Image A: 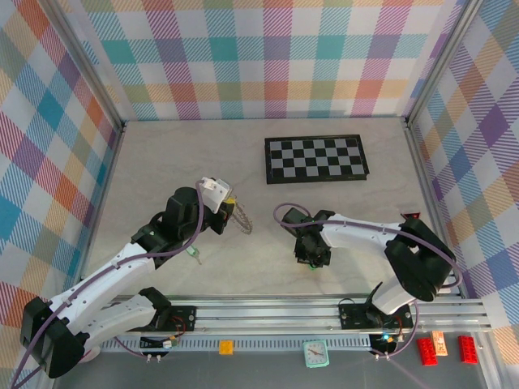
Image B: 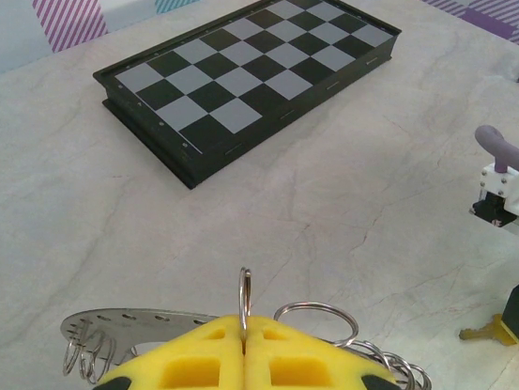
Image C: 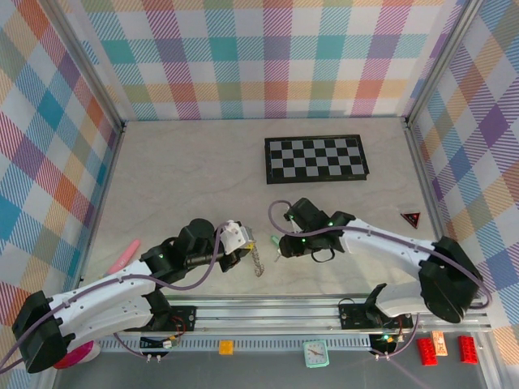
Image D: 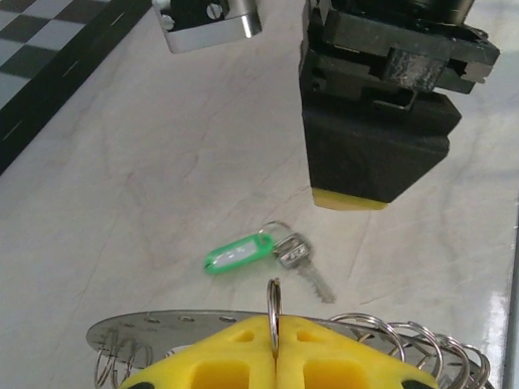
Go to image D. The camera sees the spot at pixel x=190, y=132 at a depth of 33.7 cm.
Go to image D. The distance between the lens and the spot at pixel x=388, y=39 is 12.1 cm.
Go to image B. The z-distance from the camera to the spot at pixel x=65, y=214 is 34.6 cm.
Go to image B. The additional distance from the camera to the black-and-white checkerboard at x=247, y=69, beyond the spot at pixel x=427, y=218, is 6.0 cm.
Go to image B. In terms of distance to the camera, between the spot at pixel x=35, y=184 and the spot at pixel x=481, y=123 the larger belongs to the spot at pixel x=481, y=123.
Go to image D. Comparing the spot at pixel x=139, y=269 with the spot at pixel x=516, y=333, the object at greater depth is the spot at pixel x=139, y=269.
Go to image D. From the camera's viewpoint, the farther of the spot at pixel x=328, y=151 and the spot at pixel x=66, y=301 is the spot at pixel x=66, y=301.
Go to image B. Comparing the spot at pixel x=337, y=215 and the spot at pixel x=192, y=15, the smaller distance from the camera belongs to the spot at pixel x=337, y=215.
